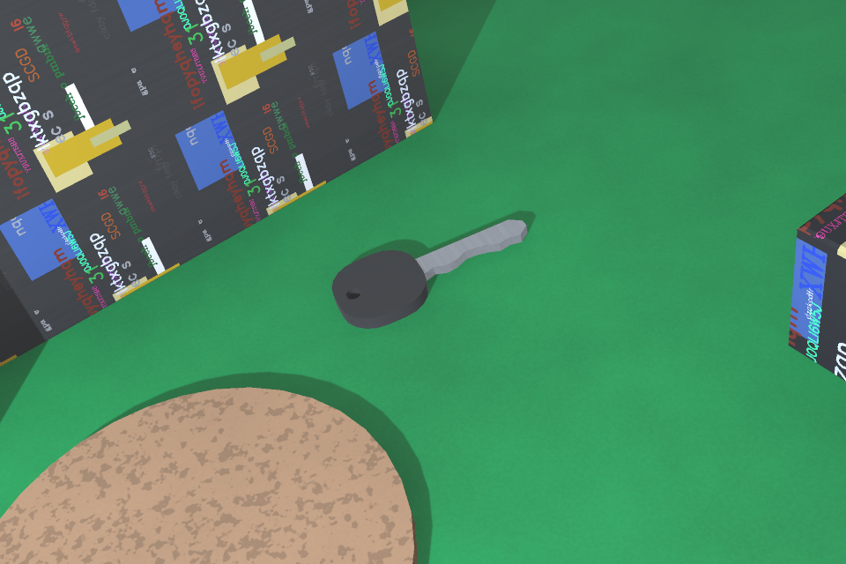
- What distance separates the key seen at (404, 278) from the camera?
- 26.9 centimetres
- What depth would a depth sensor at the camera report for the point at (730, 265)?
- 25.6 centimetres
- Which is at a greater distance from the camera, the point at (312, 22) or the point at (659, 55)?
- the point at (659, 55)
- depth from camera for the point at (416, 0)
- 38.7 centimetres
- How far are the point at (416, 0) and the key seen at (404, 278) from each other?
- 15.8 centimetres
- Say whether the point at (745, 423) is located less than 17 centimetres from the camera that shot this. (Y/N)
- N
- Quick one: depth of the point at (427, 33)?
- 36.7 centimetres
